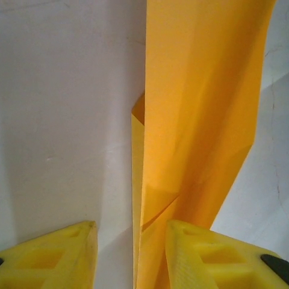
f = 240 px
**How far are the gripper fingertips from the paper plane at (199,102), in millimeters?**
From the end effector fingertips to the paper plane at (199,102) it is 64 millimetres.

